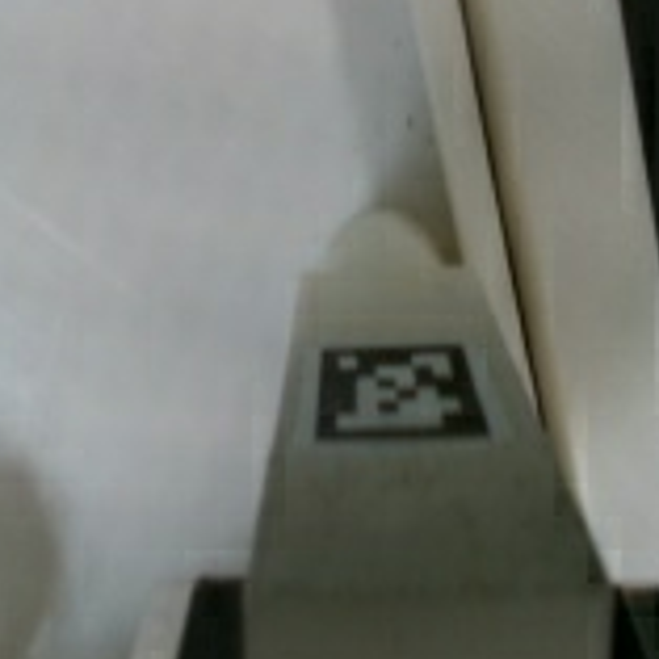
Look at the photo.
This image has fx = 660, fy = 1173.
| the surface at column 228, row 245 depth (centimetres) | 14 |
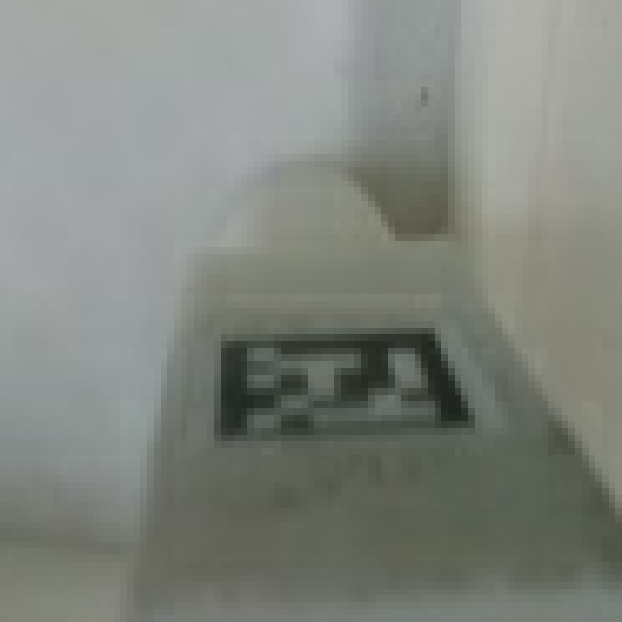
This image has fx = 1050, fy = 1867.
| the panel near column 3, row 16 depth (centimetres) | 15 |
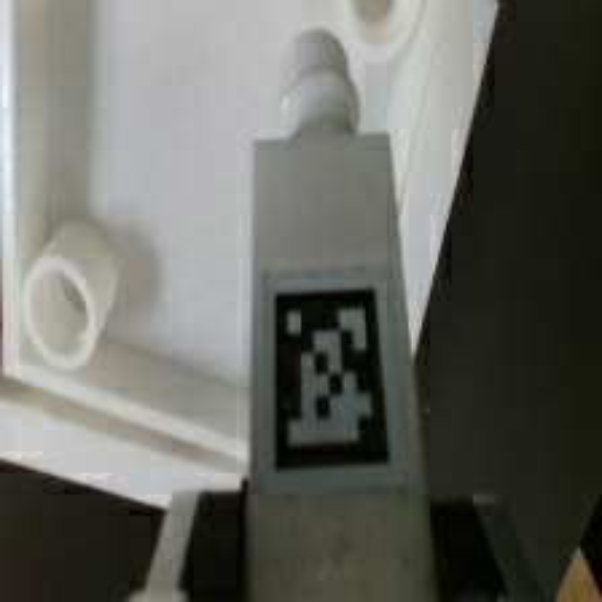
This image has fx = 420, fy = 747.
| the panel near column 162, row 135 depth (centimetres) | 21 |
